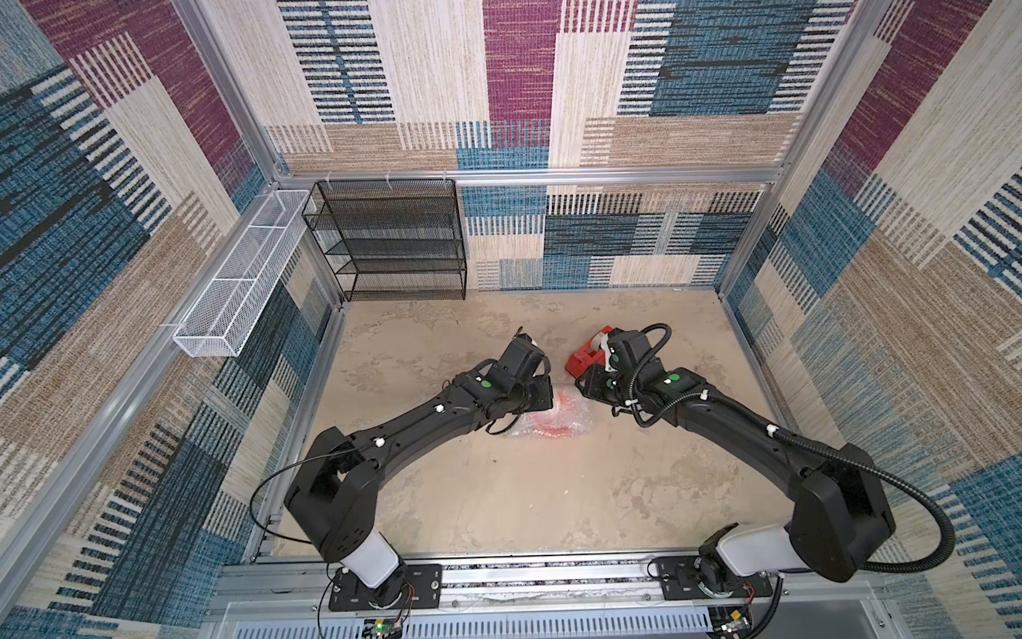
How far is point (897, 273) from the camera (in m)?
0.693
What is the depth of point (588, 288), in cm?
127.0
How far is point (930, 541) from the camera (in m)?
0.662
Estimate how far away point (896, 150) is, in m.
0.690
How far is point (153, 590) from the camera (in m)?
0.631
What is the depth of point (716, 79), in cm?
81.5
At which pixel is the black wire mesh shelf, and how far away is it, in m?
(388, 240), 1.118 m
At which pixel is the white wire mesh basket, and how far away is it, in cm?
(224, 317), 72.1 cm
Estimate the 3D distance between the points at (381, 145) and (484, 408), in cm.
66.8
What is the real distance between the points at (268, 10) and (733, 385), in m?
1.255
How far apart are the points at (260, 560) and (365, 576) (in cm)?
36.7
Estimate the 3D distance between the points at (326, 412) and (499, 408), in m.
0.608
